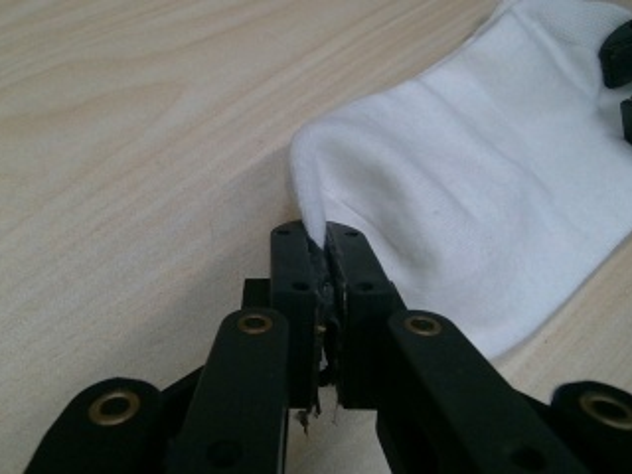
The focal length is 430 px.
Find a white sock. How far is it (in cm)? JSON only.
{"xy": [476, 164], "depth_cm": 12.4}
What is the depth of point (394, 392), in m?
0.067
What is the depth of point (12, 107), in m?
0.128
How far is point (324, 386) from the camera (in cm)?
8.5
